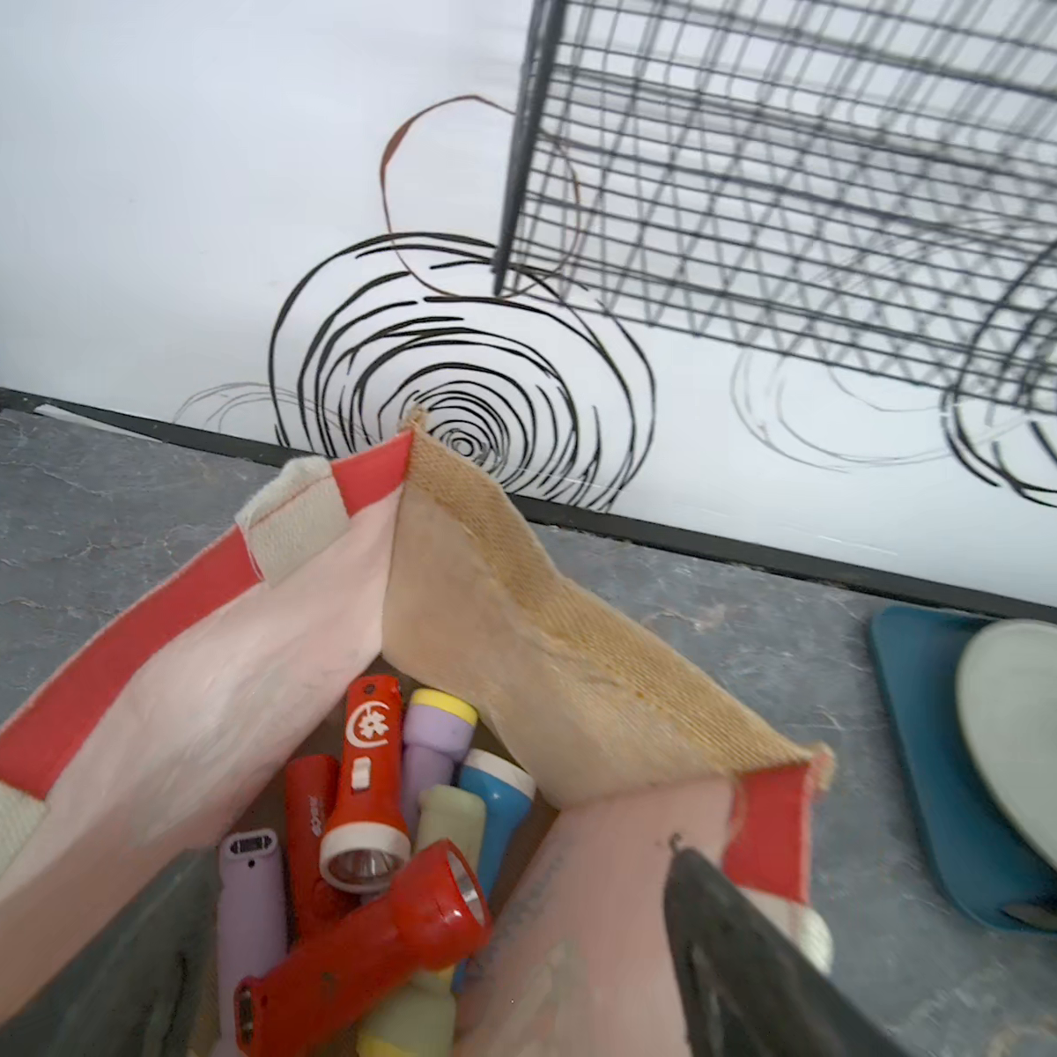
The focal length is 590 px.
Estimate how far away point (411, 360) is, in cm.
45.2
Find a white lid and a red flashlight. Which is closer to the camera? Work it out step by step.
White lid: pixel (478, 757), depth ≈ 36.1 cm
Red flashlight: pixel (425, 927), depth ≈ 25.2 cm
Compare the depths: 25.2 < 36.1
Closer: red flashlight
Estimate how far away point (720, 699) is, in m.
0.193
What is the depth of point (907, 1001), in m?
0.368
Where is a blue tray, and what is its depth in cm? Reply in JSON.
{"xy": [989, 871], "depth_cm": 40.8}
